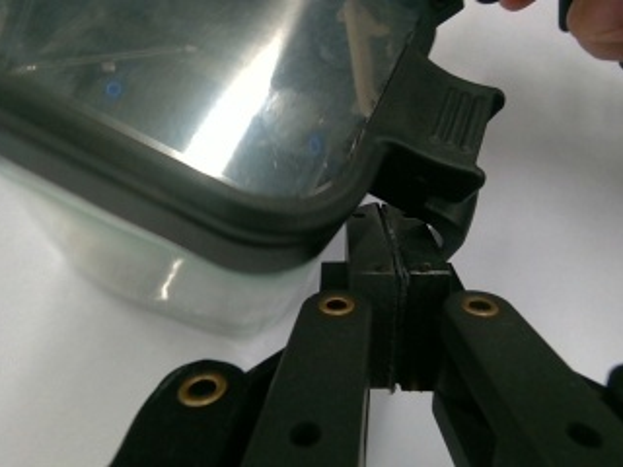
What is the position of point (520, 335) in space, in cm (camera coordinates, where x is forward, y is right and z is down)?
(6.1, 3.1, 1.5)

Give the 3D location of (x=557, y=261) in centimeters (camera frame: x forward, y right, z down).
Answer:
(17.9, 10.9, 1.2)

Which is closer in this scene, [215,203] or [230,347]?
[215,203]

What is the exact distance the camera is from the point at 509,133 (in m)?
0.204

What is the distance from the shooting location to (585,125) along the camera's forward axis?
0.219m

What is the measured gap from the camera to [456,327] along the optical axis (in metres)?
0.064

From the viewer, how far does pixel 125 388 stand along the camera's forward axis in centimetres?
12.5

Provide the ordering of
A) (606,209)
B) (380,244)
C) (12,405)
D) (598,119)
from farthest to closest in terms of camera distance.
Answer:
(598,119) > (606,209) > (12,405) > (380,244)

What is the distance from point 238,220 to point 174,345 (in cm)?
8.3

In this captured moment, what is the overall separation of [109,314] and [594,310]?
0.187 m

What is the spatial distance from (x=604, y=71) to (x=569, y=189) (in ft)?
0.339

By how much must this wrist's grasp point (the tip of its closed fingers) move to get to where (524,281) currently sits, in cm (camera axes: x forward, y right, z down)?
(6.0, 7.2, 1.8)

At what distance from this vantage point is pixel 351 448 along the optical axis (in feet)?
0.148

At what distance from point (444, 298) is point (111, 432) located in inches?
3.96

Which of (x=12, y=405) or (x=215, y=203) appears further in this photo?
(x=12, y=405)

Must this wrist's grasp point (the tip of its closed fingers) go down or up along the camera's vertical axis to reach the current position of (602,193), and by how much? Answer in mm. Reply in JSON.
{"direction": "up", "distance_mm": 22}

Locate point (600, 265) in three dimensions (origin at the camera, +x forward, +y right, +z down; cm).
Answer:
(18.3, 13.2, 1.5)

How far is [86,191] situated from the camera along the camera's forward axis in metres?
0.071

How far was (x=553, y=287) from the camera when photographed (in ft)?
0.567

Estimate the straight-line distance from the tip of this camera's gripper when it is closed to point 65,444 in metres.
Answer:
0.100

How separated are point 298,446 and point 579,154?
0.225 m

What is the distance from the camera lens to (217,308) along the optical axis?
13.7 centimetres

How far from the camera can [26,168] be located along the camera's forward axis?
73mm

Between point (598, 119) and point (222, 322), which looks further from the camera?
point (598, 119)

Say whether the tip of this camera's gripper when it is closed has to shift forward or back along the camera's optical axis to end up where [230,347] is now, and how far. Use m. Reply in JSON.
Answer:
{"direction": "forward", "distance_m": 0.025}

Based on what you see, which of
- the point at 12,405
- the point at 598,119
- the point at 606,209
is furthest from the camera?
the point at 598,119
